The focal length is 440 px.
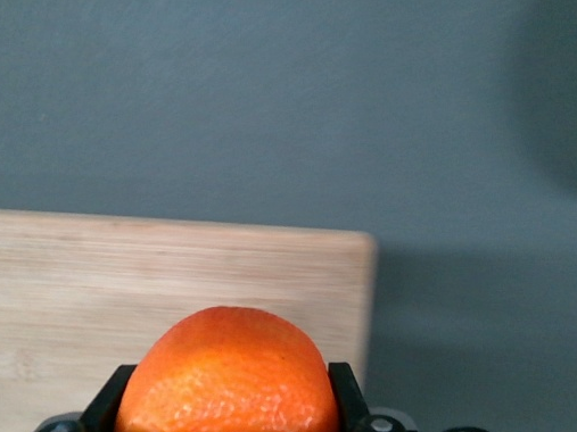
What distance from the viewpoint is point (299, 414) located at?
11.6cm

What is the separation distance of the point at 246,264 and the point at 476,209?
4.79 inches

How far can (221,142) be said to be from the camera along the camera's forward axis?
0.733 feet

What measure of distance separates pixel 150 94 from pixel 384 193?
128 mm

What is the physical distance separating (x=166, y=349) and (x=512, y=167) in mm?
193

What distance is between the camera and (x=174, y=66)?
217 mm

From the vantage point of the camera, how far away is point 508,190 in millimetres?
232

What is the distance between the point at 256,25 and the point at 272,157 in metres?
0.064

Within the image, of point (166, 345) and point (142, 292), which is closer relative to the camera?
point (166, 345)

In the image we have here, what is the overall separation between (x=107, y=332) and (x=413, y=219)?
0.170 m

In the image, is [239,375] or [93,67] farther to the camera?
[93,67]

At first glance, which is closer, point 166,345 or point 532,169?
point 166,345

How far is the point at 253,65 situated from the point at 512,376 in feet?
0.718

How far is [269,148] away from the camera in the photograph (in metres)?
0.225

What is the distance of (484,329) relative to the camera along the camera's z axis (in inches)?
9.57

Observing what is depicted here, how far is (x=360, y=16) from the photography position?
217 millimetres

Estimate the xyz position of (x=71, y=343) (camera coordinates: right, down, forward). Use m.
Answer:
(-0.115, 0.068, 0.224)

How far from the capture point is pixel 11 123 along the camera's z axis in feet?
0.717

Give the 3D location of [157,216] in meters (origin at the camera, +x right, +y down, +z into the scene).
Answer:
(-0.069, 0.000, 0.228)

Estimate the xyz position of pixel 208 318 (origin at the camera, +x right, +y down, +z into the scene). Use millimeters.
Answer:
(-26, 33, 140)

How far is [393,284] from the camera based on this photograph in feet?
0.780
